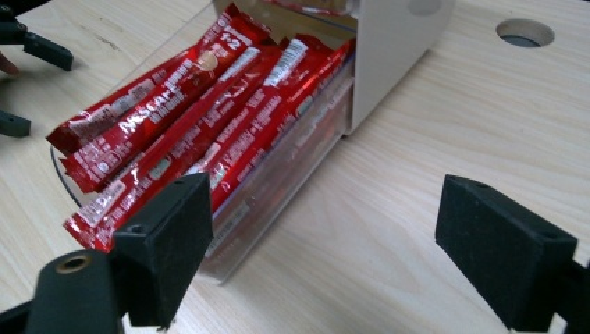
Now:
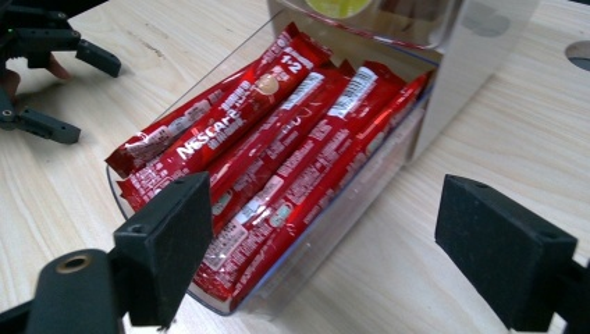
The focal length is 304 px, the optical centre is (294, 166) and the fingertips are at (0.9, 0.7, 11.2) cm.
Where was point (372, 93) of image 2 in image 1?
[302, 62]
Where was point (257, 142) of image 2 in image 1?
[194, 111]
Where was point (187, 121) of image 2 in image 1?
[131, 100]
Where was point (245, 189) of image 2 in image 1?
[185, 157]
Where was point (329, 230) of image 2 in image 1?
[269, 192]
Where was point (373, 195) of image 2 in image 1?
[315, 162]
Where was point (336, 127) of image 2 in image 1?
[269, 94]
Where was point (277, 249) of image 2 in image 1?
[213, 206]
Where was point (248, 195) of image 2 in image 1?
[188, 162]
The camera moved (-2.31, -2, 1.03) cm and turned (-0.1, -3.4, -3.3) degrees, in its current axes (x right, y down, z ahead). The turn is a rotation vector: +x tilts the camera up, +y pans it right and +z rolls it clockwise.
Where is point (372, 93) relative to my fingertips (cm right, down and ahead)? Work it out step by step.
Same point in image 1: (302, 62)
Lens distortion: small
Without the rotation = (302, 62) rotated by (0.1, 3.4, 3.3) degrees = (326, 62)
Shift in x = 326 - 372 = -46 px
Pixels from centre = 326 - 294 = 32 px
Depth = (focal length * move right - pixels from centre * move ahead) / shift = (304 * (-2.31) - 32 * 1.03) / (-46) = (-702.24 - 32.96) / (-46) = -735.2 / (-46) = 16.0 cm
Right of the camera = (x - centre x) * depth / focal length = (372 - 294) * 16.0 / 304 = 4.1 cm
Down from the camera = (y - centre y) * depth / focal length = (93 - 166) * 16.0 / 304 = -3.8 cm
From the fingertips = (right, down, depth) - fingertips = (4.1, -3.8, 16.0) - (0.9, 0.7, 11.2) = (3.2, -4.5, 4.8) cm
Would the fingertips close on that exact spot? no
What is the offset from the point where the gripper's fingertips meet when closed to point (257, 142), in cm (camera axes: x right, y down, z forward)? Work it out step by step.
Same point in image 1: (194, 111)
Lens distortion: small
Without the rotation = (194, 111) rotated by (0.1, 3.4, 3.3) degrees = (217, 106)
Shift in x = 217 - 257 = -40 px
Pixels from centre = 217 - 294 = -77 px
Depth = (focal length * move right - pixels from centre * move ahead) / shift = (304 * (-2.31) - (-77) * 1.03) / (-40) = (-702.24 - (-79.31)) / (-40) = -622.93 / (-40) = 15.6 cm
Right of the camera = (x - centre x) * depth / focal length = (257 - 294) * 15.6 / 304 = -1.9 cm
Down from the camera = (y - centre y) * depth / focal length = (142 - 166) * 15.6 / 304 = -1.2 cm
From the fingertips = (right, down, depth) - fingertips = (-1.9, -1.2, 15.6) - (0.9, 0.7, 11.2) = (-2.8, -1.9, 4.4) cm
Would the fingertips close on that exact spot? no
